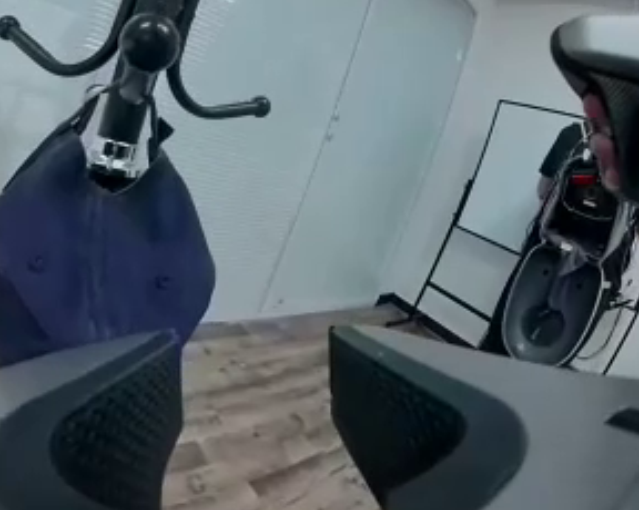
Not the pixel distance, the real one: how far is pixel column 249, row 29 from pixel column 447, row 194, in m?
1.75

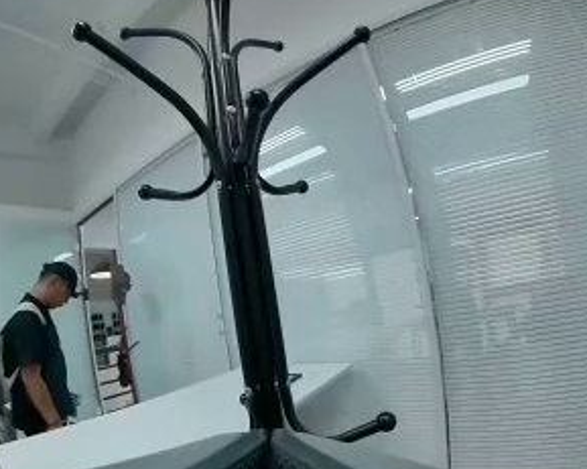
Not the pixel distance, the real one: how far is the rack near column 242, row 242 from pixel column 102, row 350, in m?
3.14

